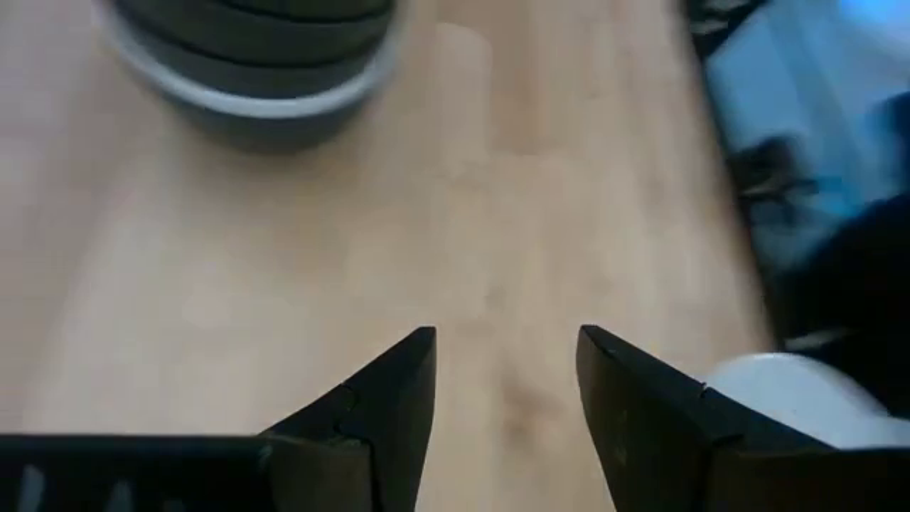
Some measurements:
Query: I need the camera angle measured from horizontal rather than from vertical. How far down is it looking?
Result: roughly 62 deg
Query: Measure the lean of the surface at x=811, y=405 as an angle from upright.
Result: roughly 77 deg
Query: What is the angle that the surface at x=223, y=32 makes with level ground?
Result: roughly 87 deg
